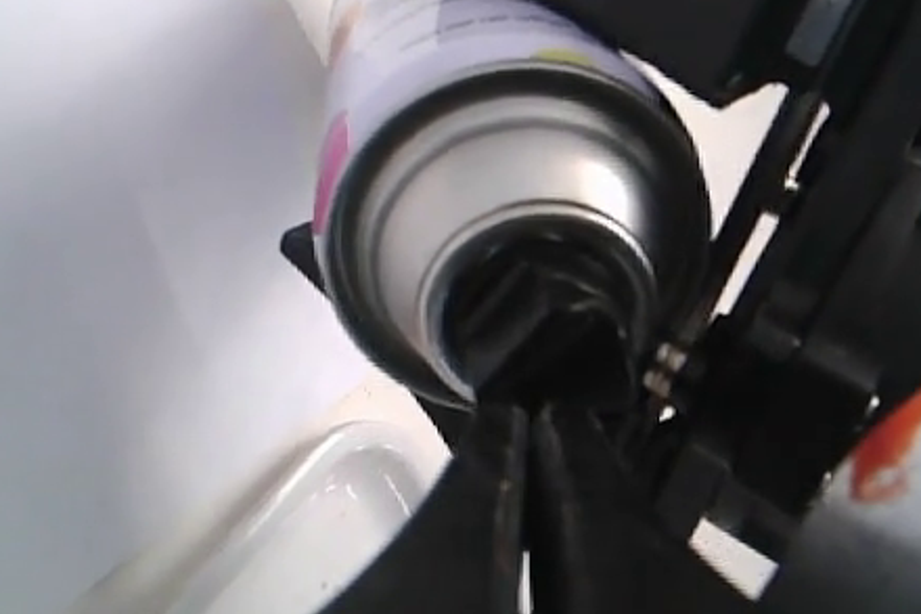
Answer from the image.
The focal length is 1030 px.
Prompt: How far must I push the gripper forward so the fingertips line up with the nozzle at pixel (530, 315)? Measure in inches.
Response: 0.3 in.

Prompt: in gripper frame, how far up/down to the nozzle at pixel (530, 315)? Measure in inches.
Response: 0.9 in up.

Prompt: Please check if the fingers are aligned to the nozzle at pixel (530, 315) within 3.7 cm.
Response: yes

